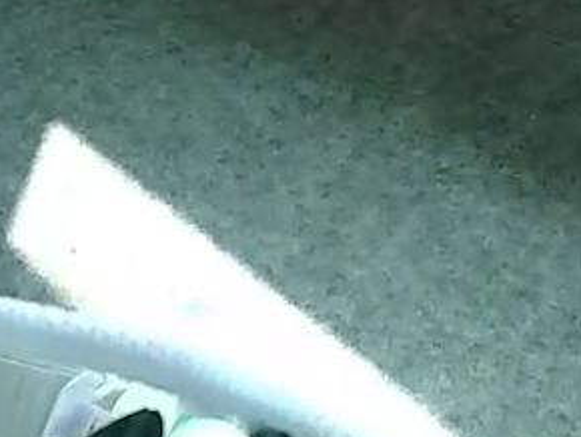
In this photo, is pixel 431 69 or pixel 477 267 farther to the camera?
pixel 431 69

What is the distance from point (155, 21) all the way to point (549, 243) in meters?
0.203

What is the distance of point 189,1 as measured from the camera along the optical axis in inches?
16.89

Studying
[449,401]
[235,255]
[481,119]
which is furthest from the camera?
[481,119]

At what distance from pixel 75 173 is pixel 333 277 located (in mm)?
117

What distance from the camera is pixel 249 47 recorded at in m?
0.412

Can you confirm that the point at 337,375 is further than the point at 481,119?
No

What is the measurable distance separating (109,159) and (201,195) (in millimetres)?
44

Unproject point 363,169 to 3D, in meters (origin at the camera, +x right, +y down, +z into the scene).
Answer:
(0.030, -0.020, 0.371)

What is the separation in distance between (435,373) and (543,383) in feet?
0.122

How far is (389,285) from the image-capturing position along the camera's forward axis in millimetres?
340

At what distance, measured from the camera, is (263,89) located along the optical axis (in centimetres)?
39.7

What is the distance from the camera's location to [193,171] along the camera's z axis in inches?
14.65

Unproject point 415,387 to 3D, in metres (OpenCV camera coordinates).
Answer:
(0.044, 0.059, 0.316)

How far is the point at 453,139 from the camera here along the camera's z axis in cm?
38.0

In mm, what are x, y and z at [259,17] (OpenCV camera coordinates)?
(-14, -92, 422)

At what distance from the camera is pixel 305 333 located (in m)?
0.329

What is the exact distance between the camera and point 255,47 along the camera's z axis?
1.351 feet

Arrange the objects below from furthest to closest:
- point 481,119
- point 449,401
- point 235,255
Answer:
point 481,119 → point 235,255 → point 449,401

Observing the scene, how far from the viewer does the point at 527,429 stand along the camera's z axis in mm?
307

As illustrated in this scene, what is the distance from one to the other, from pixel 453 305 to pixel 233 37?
0.540 ft

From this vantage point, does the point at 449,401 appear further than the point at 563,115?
No

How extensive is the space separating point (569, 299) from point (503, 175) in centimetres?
6.0
